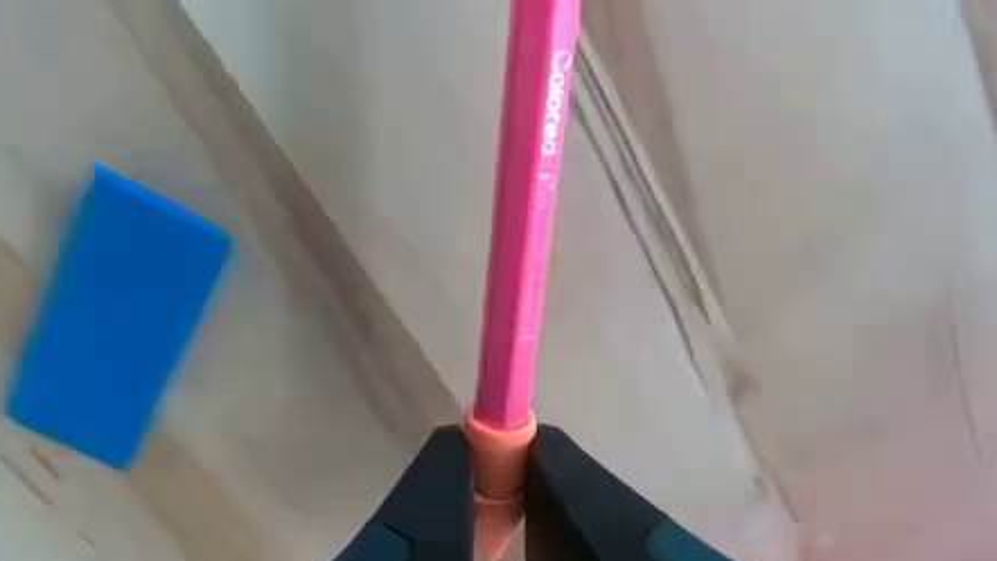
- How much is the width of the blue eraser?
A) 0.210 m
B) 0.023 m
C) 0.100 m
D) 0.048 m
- B
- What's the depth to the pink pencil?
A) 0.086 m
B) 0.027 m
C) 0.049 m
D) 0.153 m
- A
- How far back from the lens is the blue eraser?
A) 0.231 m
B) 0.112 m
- B
